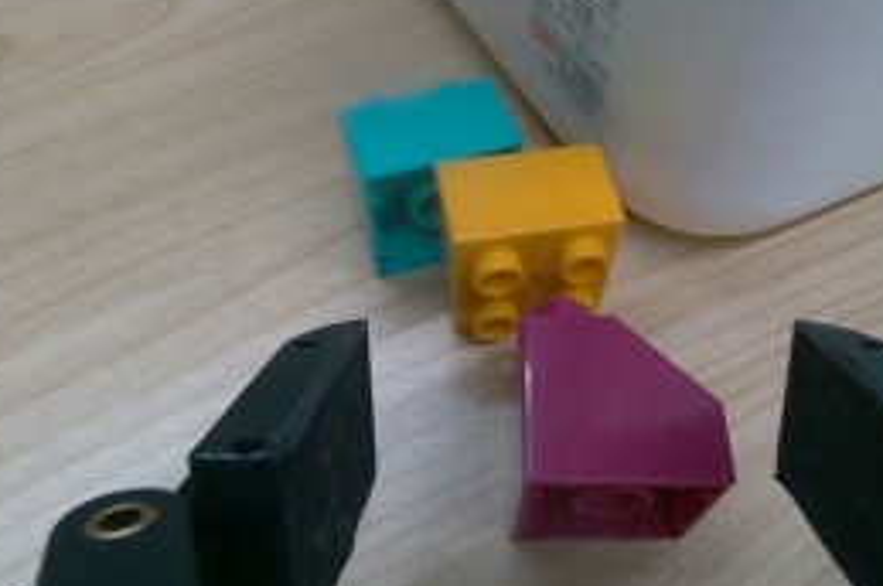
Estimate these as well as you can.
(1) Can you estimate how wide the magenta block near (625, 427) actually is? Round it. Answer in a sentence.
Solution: My estimate is 3 cm.
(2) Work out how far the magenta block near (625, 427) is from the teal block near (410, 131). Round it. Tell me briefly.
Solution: 7 cm or so.
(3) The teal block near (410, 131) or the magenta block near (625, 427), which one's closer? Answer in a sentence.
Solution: The magenta block is the nearer one.
